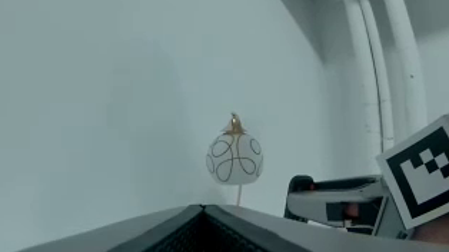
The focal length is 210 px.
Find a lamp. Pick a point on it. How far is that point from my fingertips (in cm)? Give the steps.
Where the fingertips would meet: pixel (215, 201), depth ≈ 11.0 cm
Lamp: pixel (235, 156), depth ≈ 43.4 cm
Forward = object depth − fingertip depth = 43.4 − 11.0 = 32.4 cm
Right of the fingertips ≈ 6.4 cm
Down from the fingertips ≈ 6.0 cm
Total distance = √(forward² + right² + down²) = √(32.4² + 6.4² + 6.0²) = 33.6 cm
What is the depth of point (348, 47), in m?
1.114
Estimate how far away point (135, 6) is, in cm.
61.3
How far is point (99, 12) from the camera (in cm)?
55.2
